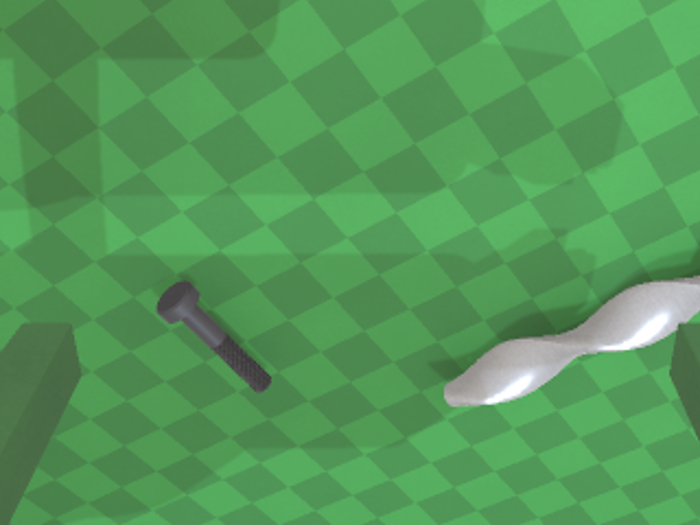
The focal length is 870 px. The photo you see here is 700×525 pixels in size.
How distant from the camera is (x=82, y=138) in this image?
0.172 m

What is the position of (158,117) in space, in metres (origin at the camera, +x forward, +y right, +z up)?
(0.168, -0.037, 0.028)

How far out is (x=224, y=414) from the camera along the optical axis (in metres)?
0.225

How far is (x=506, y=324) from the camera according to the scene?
20.2cm

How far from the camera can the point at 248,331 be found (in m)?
0.206

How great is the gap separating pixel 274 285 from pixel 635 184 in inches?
3.19

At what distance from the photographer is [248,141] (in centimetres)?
17.1

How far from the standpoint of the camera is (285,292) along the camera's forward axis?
0.197 m

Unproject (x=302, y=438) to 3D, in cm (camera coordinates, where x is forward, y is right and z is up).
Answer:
(23.0, -1.2, -4.5)

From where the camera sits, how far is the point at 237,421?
0.226m

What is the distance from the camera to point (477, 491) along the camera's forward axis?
24.3 centimetres

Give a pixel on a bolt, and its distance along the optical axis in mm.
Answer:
(211, 331), 197 mm
